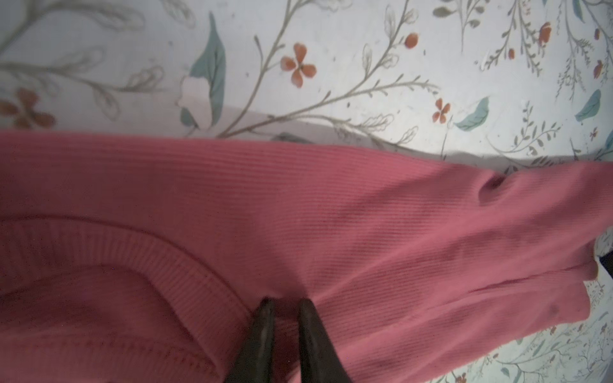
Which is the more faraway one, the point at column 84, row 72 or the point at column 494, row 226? The point at column 494, row 226 is further.
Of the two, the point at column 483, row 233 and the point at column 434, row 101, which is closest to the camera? The point at column 434, row 101 is nearer the lens.
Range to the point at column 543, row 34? 12.7 centimetres or so.
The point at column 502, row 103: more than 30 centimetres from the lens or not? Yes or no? no
